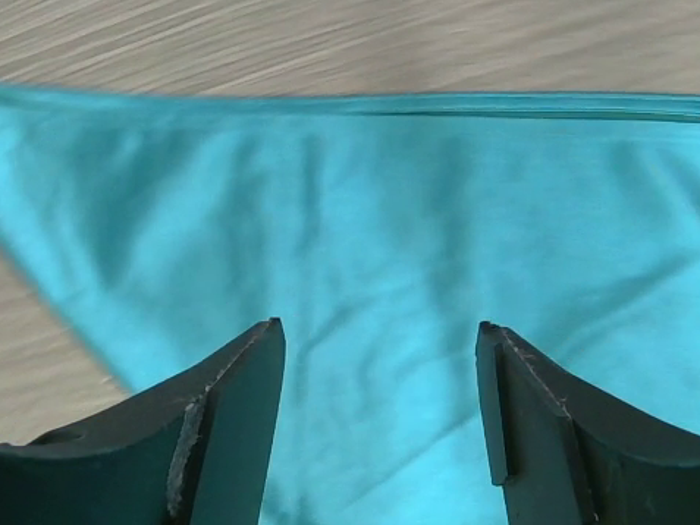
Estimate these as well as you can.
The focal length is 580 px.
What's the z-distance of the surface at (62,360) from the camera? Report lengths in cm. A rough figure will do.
33cm

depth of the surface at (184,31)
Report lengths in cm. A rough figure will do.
28cm

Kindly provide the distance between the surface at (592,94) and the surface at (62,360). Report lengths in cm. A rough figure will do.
31cm

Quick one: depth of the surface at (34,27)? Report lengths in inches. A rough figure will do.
12in

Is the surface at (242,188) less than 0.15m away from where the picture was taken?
no

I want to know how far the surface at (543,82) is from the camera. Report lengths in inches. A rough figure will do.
10in

